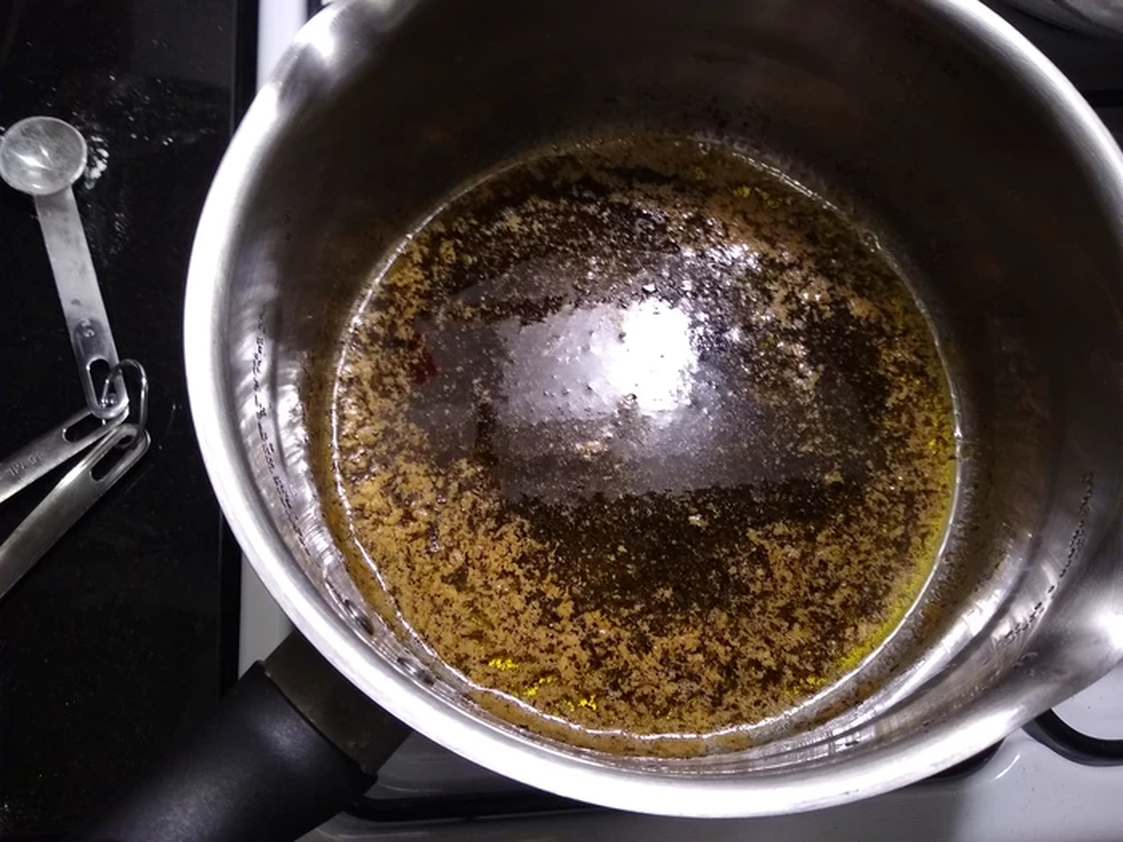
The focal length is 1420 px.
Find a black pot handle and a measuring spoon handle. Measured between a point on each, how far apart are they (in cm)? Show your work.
Black pot handle: at (263, 759), depth ≈ 27.8 cm
Measuring spoon handle: at (79, 295), depth ≈ 35.1 cm
Gap in the image plane ≈ 11.4 cm
Depth gap = 35.1 − 27.8 = 7.3 cm
Total distance = √(gap in the image plane² + depth gap²) = √(11.4² + 7.3²) = 13.5 cm
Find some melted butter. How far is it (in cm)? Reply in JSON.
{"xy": [644, 441], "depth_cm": 38.6}
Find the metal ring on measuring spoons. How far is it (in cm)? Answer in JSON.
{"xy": [141, 390], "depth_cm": 34.7}
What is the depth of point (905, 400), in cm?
39.8
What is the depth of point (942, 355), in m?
0.403
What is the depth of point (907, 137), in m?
0.374
